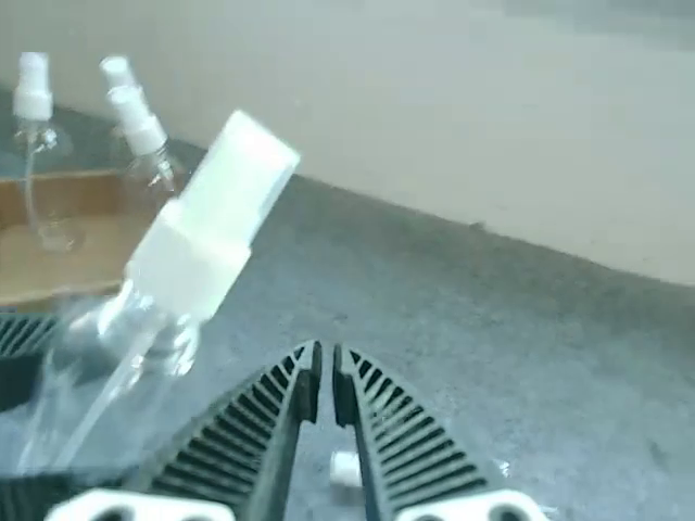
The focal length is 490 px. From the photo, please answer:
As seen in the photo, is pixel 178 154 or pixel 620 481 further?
pixel 178 154

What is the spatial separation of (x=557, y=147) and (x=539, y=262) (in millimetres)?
110

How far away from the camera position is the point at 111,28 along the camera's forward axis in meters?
0.527

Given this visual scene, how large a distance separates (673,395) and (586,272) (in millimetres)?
138

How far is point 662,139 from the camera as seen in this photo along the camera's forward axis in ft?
1.385

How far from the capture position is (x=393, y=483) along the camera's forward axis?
0.082m

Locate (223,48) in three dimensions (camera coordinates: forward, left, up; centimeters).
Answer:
(50.1, 13.9, 21.7)

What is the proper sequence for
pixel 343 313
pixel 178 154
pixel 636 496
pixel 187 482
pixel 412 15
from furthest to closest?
pixel 178 154
pixel 412 15
pixel 343 313
pixel 636 496
pixel 187 482

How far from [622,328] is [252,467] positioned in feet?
1.374

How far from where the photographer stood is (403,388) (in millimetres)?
107

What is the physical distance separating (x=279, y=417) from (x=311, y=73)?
0.447 meters

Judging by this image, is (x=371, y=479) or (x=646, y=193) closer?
(x=371, y=479)

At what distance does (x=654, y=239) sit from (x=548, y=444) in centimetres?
25.9

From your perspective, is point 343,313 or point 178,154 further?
point 178,154

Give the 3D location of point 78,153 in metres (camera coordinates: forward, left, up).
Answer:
(0.513, 0.293, 0.112)

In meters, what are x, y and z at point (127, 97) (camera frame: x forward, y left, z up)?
(0.314, 0.148, 0.105)

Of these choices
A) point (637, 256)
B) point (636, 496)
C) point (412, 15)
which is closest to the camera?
point (636, 496)

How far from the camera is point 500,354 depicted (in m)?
0.381

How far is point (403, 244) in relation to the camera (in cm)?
47.0

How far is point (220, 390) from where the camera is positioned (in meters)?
0.323

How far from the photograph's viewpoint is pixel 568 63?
1.351 feet

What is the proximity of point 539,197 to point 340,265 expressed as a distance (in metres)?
0.211

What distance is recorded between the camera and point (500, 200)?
49.8cm
